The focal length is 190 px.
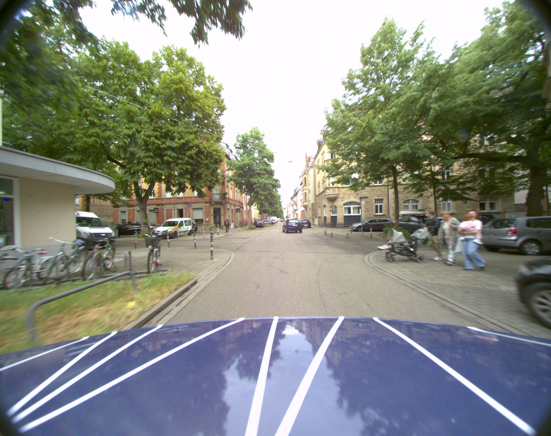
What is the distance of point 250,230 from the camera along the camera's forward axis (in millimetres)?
26470

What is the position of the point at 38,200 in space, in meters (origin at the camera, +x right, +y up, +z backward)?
(-8.48, 0.71, -6.90)

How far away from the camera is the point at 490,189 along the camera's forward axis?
14.4 m

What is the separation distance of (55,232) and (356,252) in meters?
12.4

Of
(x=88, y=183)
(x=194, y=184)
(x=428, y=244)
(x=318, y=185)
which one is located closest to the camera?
(x=428, y=244)

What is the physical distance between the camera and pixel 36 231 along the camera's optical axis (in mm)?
6831

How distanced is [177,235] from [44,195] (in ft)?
32.3

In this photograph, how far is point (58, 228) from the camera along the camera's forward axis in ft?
24.5

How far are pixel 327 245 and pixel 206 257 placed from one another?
6.64 m

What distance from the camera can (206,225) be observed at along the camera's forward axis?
94.1 feet

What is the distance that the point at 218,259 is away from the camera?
25.9ft

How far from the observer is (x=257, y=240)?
14.0 meters

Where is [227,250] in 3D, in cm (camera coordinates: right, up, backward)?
(-258, -159, -1017)

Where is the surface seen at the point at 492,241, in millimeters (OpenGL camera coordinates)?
(8573, -836, -7696)

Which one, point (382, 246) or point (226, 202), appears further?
point (226, 202)

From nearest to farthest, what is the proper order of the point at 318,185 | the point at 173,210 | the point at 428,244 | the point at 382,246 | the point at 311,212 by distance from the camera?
the point at 428,244 < the point at 382,246 < the point at 173,210 < the point at 318,185 < the point at 311,212

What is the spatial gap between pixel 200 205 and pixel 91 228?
17955 millimetres

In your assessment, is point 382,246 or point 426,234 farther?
point 382,246

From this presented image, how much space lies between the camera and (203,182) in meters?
17.0

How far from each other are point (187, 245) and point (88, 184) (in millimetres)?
6435

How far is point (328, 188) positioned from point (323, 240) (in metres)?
13.3

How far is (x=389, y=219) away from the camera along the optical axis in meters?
24.0

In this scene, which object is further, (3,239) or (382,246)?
(382,246)
